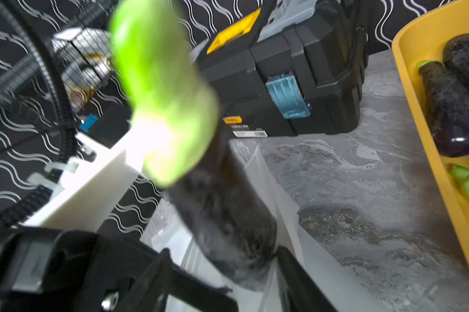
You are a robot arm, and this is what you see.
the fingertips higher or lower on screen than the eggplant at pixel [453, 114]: Lower
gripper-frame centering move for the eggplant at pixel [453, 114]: Right 24.7 centimeters, up 2.4 centimeters
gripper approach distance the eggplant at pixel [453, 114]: 14.4 centimeters
